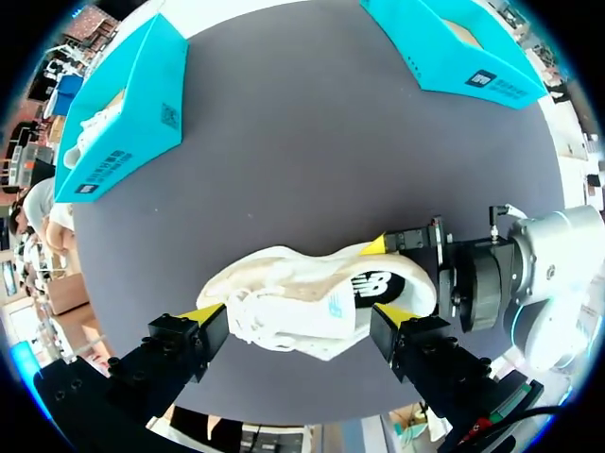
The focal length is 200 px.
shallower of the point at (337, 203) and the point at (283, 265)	The point at (283, 265).
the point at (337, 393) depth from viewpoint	287 millimetres.
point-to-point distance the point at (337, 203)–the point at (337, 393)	350 millimetres.
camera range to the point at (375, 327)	95 millimetres.
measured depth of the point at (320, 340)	171 millimetres.
